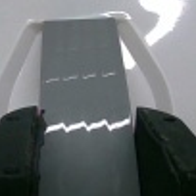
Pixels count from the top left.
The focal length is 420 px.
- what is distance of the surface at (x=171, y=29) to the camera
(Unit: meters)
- About 0.138 m.
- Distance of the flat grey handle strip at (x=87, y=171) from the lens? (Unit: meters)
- About 0.093 m.
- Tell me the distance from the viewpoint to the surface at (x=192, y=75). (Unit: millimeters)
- About 126 mm.
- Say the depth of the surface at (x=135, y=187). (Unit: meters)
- About 0.092 m.
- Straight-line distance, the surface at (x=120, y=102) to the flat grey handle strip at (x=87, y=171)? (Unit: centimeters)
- About 2.0 cm.
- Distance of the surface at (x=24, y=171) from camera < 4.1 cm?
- No.
